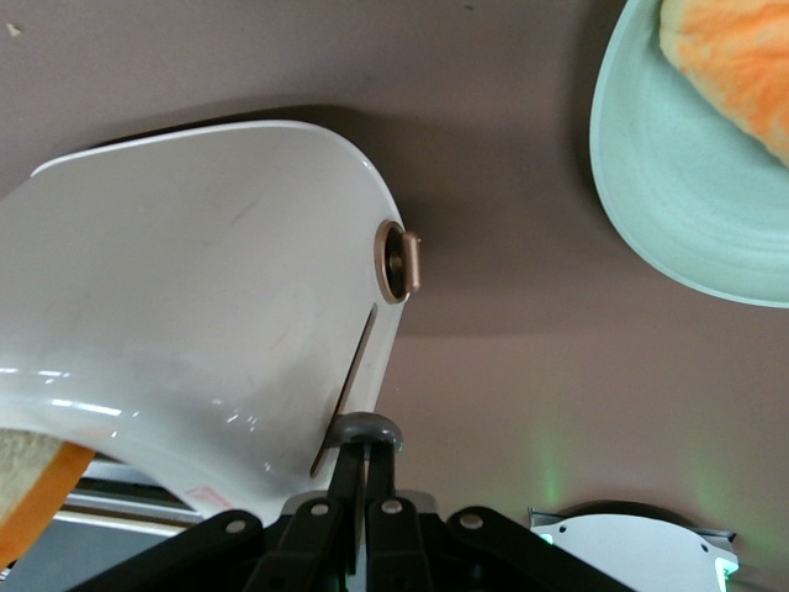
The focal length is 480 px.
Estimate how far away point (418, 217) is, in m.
0.260
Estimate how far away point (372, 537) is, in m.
0.098
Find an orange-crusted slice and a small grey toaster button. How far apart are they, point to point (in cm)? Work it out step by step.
Orange-crusted slice: at (741, 62), depth ≈ 14.7 cm
Small grey toaster button: at (365, 429), depth ≈ 15.6 cm
Difference in the image plane ≈ 16.6 cm
Depth difference = 15.6 - 14.7 = 0.9 cm
Straight-line distance = √(difference in the image plane² + depth difference²) = √(16.6² + 0.9²) = 16.6 cm
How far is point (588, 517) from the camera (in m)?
0.450
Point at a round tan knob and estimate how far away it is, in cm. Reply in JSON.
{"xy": [397, 263], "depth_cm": 22.3}
